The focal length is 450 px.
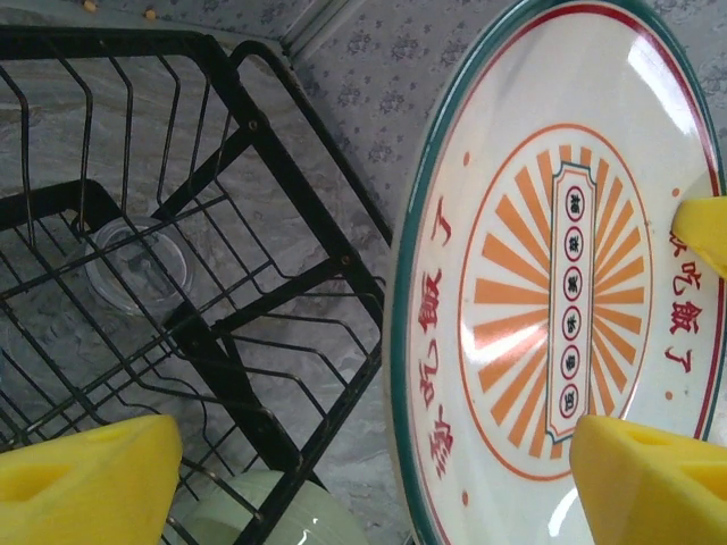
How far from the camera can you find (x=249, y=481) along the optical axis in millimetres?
304

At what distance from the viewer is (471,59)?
0.328ft

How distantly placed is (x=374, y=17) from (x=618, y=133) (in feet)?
2.237

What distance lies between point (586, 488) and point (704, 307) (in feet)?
0.522

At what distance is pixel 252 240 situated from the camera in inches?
21.32

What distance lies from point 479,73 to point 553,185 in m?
0.057

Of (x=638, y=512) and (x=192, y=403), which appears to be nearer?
(x=638, y=512)

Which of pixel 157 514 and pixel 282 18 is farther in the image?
pixel 282 18

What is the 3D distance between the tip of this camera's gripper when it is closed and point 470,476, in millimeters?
44

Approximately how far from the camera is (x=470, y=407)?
0.124 metres

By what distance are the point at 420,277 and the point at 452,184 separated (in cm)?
2.7

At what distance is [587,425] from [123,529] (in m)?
0.087

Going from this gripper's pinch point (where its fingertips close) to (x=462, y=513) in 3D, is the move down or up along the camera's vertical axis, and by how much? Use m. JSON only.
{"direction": "down", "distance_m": 0.028}

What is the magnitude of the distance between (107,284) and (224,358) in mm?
113

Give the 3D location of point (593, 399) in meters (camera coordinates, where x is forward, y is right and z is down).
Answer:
(0.164, 0.083, 0.047)

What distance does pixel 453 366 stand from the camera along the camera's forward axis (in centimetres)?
11.8

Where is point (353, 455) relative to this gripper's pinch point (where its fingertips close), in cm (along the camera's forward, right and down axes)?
(43.8, -1.9, 18.3)

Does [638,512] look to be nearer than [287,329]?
Yes

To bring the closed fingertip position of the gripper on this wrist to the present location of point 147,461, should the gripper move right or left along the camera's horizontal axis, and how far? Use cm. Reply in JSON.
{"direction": "left", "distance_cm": 4.2}

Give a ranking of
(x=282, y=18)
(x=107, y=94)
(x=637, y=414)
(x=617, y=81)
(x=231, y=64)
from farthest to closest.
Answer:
(x=282, y=18), (x=107, y=94), (x=231, y=64), (x=637, y=414), (x=617, y=81)

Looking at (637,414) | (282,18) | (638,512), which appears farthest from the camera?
(282,18)

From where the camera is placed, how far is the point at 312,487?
31.1 cm

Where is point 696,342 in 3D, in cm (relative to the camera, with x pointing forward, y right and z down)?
(19.9, 14.8, 3.1)

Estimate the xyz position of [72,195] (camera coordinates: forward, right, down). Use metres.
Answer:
(0.350, -0.236, -0.061)

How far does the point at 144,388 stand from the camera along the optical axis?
38.6 centimetres

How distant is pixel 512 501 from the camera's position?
136mm

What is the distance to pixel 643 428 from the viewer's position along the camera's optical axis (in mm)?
82
